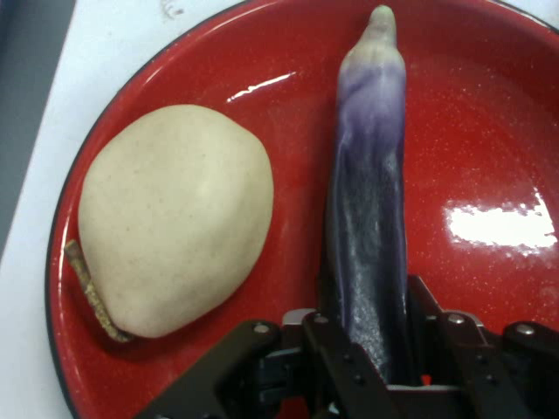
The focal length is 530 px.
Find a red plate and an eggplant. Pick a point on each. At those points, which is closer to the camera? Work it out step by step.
Red plate: pixel (260, 63), depth: about 26.0 cm
Eggplant: pixel (363, 283), depth: about 17.8 cm
Depths: 17.8 < 26.0
Closer: eggplant
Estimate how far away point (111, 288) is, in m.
0.19
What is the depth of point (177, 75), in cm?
24.4
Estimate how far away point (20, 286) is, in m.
0.25
